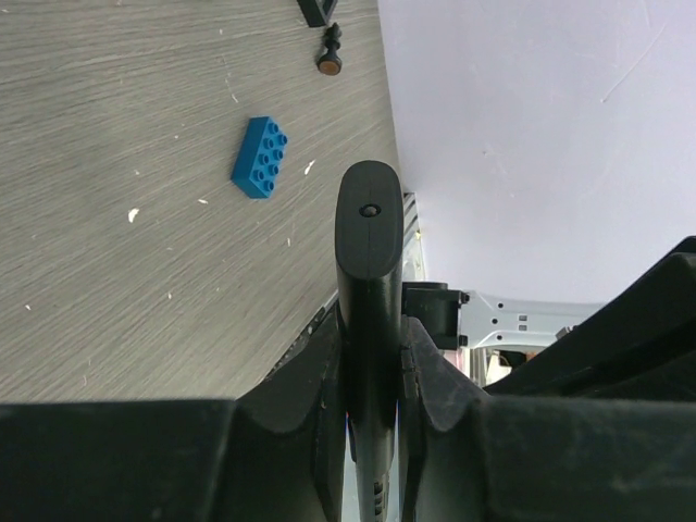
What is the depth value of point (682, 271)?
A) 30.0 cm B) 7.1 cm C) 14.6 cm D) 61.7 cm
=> C)
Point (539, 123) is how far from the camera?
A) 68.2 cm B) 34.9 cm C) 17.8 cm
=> A)
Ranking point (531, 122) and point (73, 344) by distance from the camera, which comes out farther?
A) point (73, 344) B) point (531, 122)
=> B)
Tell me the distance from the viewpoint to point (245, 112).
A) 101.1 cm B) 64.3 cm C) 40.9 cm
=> C)
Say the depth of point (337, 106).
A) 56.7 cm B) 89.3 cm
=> A)
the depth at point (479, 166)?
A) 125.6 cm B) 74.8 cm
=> B)
